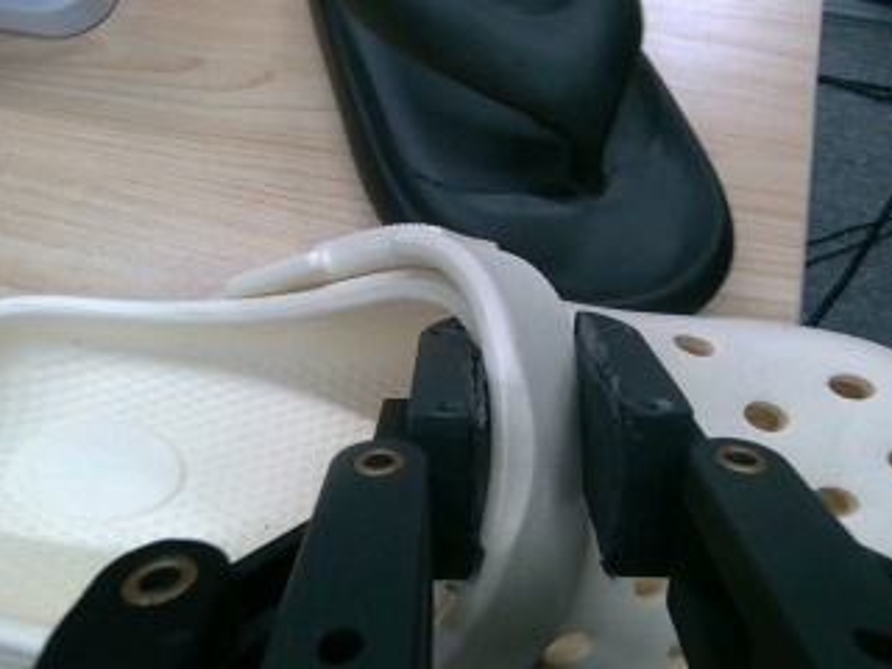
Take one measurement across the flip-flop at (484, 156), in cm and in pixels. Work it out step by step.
Physical size ≈ 12.1 cm
Opposite edges: (355, 156), (706, 156)
Size in the image = 706 - 355 = 351 px
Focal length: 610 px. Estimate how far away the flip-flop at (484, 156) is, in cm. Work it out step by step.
Distance = focal length · physical size / size in the image = 610 · 12.1 / 351 = 21.0 cm
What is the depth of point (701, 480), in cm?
6.9
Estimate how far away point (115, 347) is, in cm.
17.0
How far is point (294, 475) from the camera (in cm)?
17.3
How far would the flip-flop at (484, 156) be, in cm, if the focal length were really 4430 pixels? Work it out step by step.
Distance = focal length · physical size / size in the image = 4430 · 12.1 / 351 = 152.7 cm
